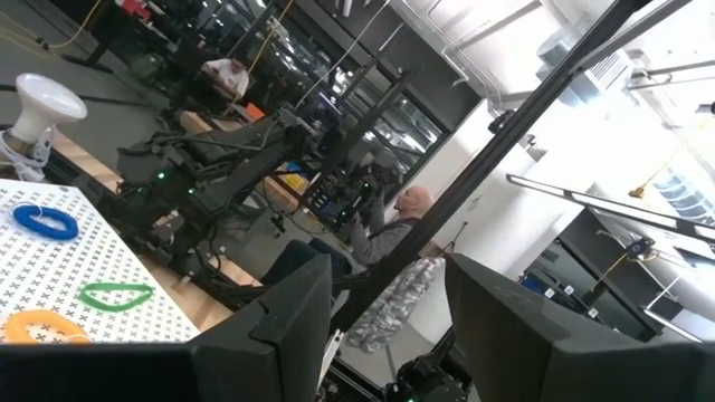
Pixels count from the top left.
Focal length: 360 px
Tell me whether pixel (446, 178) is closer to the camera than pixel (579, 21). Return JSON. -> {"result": false}
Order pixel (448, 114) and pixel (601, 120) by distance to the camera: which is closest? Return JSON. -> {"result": "pixel (601, 120)"}
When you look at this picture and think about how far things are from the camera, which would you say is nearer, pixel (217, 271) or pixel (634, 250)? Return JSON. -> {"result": "pixel (217, 271)"}
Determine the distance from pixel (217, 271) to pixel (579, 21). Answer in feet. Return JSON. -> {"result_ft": 11.6}
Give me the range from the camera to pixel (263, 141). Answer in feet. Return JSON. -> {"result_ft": 2.2}
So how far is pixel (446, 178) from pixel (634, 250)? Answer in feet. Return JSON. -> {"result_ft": 8.3}
